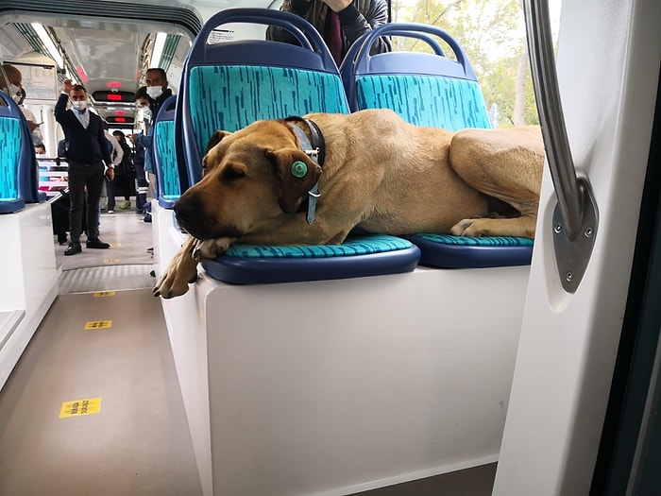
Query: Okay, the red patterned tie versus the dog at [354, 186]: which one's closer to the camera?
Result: The dog
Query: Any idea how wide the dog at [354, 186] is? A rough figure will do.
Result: 0.3 m
